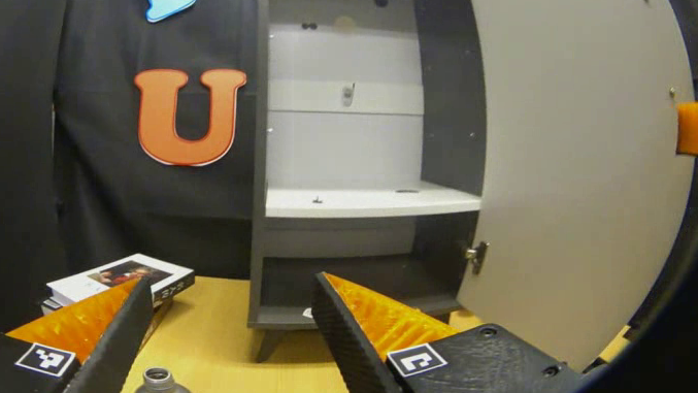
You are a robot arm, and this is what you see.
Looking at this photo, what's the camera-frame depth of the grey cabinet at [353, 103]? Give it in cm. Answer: ~67.0 cm
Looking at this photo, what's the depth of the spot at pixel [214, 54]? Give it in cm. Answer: ~74.7 cm
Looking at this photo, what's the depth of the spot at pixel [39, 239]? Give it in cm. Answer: ~59.2 cm
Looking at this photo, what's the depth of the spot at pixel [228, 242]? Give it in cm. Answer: ~83.2 cm
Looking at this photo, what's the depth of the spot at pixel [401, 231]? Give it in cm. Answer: ~75.5 cm
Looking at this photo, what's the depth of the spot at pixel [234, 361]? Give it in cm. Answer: ~50.5 cm
